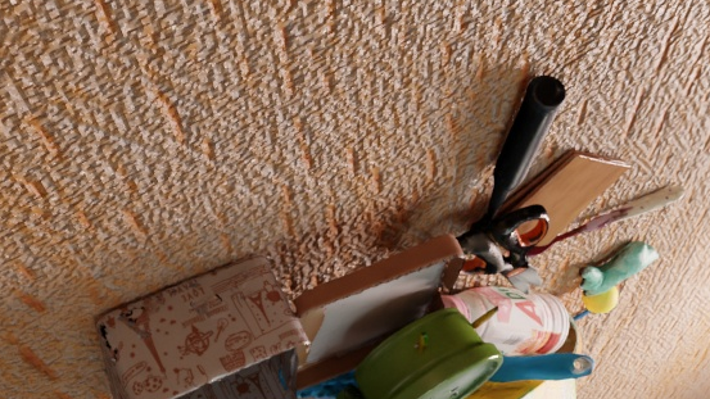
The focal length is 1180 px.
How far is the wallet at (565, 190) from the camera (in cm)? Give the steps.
Edge pixels: (536, 243), (620, 160)
True span across the line of sight ≈ 9.8 cm
Apparent span = √((620 − 536)² + (243 − 160)²) = 118 px
Depth = focal length × true span ÷ apparent span = 1180 × 9.8 ÷ 118 = 98.0 cm
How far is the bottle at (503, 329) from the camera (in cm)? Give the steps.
Edge pixels: (441, 305), (570, 326)
True span across the line of sight ≈ 12.9 cm
Apparent span = √((570 − 441)² + (326 − 305)²) = 131 px
Depth = focal length × true span ÷ apparent span = 1180 × 12.9 ÷ 131 = 116.2 cm
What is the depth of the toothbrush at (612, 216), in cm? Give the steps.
Edge pixels: (528, 248), (683, 188)
True span across the line of sight ≈ 15.7 cm
Apparent span = √((683 − 528)² + (248 − 188)²) = 166 px
Depth = focal length × true span ÷ apparent span = 1180 × 15.7 ÷ 166 = 111.6 cm
